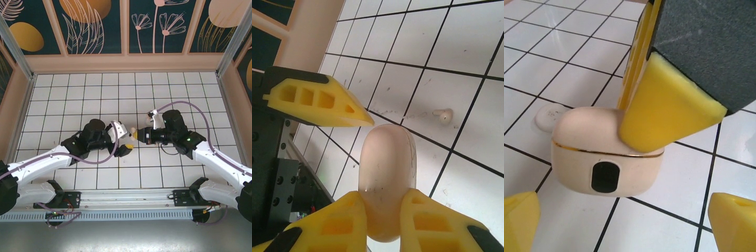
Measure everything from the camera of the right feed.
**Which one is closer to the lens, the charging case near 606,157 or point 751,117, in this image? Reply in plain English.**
Closer: the charging case near 606,157

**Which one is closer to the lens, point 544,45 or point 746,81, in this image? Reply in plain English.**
Closer: point 746,81

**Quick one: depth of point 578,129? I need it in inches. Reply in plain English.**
That's 3.4 in.

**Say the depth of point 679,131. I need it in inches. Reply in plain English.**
3.1 in from the camera.

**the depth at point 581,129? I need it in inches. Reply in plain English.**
Roughly 3.4 in.

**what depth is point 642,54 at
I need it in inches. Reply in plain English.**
Roughly 3.3 in.

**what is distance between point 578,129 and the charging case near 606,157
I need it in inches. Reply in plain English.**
I get 0.7 in.

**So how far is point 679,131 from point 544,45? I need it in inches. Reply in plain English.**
About 18.0 in apart.

